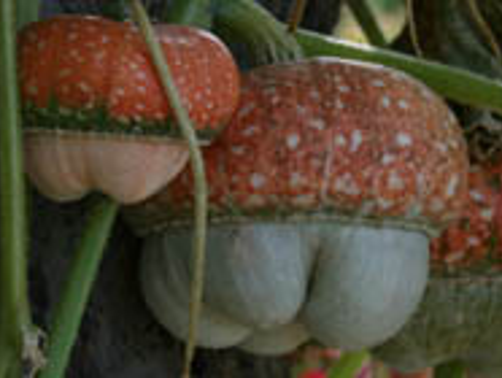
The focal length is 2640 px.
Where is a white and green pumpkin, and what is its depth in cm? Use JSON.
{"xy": [311, 211], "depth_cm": 123.6}
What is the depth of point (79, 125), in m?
1.163
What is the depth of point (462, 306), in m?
1.361
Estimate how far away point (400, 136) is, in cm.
125.5
